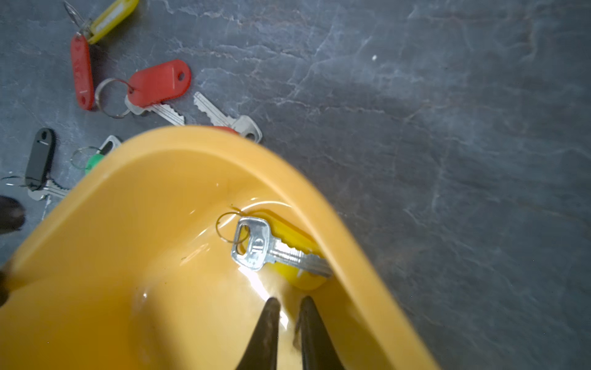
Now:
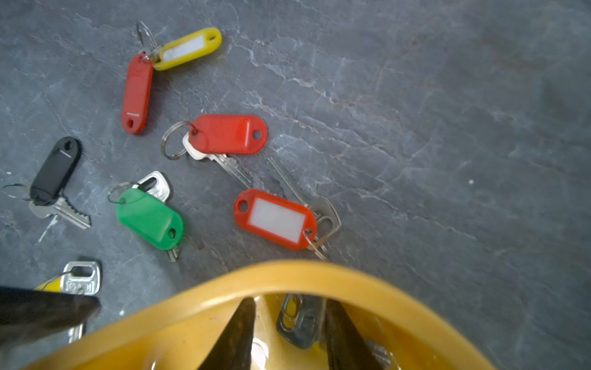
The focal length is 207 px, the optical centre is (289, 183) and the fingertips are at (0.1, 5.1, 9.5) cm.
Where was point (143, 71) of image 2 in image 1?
[80, 49]
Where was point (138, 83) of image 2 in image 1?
[79, 61]
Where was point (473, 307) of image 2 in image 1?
[389, 177]
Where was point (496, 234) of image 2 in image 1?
[403, 101]
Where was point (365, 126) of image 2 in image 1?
[271, 36]
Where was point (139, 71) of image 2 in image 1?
[77, 50]
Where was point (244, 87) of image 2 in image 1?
[166, 37]
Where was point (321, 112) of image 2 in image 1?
[232, 36]
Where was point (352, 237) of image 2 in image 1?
[274, 144]
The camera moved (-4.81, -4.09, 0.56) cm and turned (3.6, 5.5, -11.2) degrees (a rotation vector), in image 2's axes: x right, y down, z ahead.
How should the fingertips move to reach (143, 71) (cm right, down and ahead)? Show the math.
Same point in image 1: (80, 49)
Lens distortion: small
With the camera's turn undone = (80, 49) rotated by (-3.6, -5.5, 11.2) degrees = (79, 13)
Parallax in x = 79 − 143 = -64 px
Pixels from centre = 79 − 289 = -210 px
Depth = (focal length × move right − pixels from centre × move ahead) ÷ parallax = (207 × (-4.81) − (-210) × 0.56) ÷ (-64) = (-995.67 − (-117.6)) ÷ (-64) = -878.07 ÷ (-64) = 13.7 cm
Right of the camera ≈ -9.6 cm
Down from the camera ≈ -6.9 cm
Offset = (right, down, depth) − fingertips = (-9.6, -6.9, 13.7) − (0.1, 5.1, 9.5) = (-9.7, -12.0, 4.2) cm
Is that point where the fingertips would close? no
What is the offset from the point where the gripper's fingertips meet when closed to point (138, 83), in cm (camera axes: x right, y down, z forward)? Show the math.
Same point in image 1: (79, 61)
Lens distortion: small
With the camera's turn undone = (79, 61) rotated by (-3.6, -5.5, 11.2) degrees = (75, 25)
Parallax in x = 75 − 138 = -63 px
Pixels from centre = 75 − 289 = -214 px
Depth = (focal length × move right − pixels from centre × move ahead) ÷ parallax = (207 × (-4.81) − (-214) × 0.56) ÷ (-63) = (-995.67 − (-119.84)) ÷ (-63) = -875.83 ÷ (-63) = 13.9 cm
Right of the camera ≈ -10.2 cm
Down from the camera ≈ -6.3 cm
Offset = (right, down, depth) − fingertips = (-10.2, -6.3, 13.9) − (0.1, 5.1, 9.5) = (-10.3, -11.4, 4.4) cm
Is that point where the fingertips would close? no
